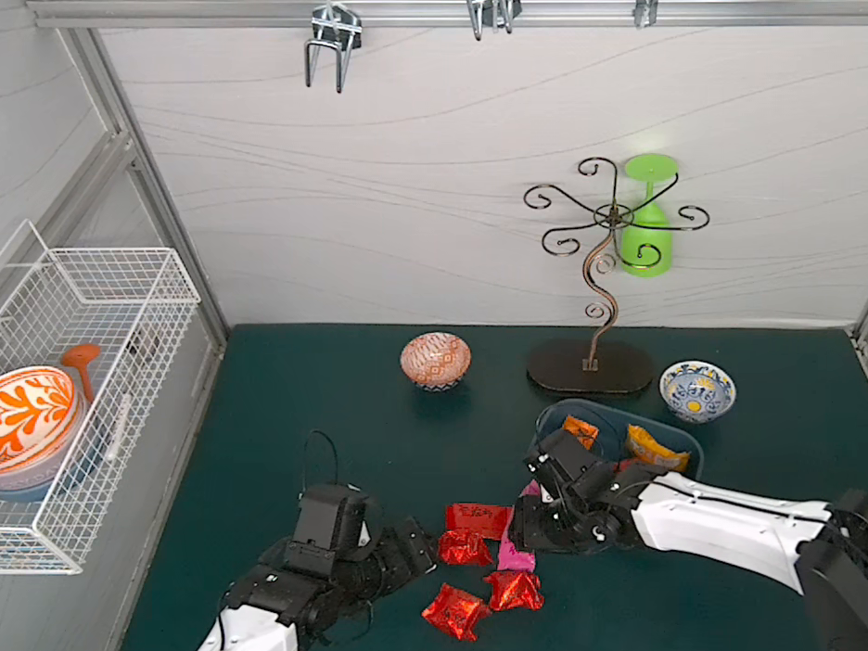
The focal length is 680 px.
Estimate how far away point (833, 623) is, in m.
0.50
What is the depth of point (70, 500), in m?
0.59
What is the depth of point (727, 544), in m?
0.58
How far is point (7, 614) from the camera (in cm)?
73.8
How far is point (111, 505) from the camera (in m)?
0.65
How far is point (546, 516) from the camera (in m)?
0.81
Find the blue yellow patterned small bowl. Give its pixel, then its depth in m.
(703, 391), 1.135 m
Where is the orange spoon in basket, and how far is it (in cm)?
(83, 354), 76.0 cm
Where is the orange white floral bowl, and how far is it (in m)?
(13, 431), 0.653 m
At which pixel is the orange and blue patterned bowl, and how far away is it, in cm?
(435, 360), 117.7 cm
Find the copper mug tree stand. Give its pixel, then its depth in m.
(589, 366), 1.171 m
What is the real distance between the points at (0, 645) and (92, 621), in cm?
16.8
